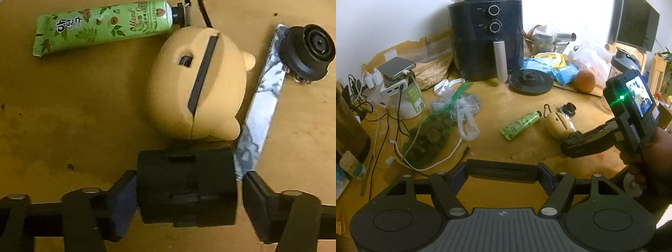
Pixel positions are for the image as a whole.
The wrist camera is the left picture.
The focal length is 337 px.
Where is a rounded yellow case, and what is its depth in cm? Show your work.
Position in the image: (197, 82)
Endpoints: (151, 73), (243, 93)
Size in the image = √((243 - 151)² + (93 - 73)²) = 94 px
Physical size ≈ 5.1 cm
Distance = focal length × physical size / size in the image = 337 × 5.1 / 94 = 18.3 cm
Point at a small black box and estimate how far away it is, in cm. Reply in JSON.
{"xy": [187, 186], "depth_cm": 13.7}
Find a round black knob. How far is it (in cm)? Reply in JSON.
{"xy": [311, 50], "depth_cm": 20.8}
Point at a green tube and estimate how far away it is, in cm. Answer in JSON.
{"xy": [104, 26], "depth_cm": 22.1}
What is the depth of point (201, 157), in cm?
14.5
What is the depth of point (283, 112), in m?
0.215
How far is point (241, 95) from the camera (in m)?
0.186
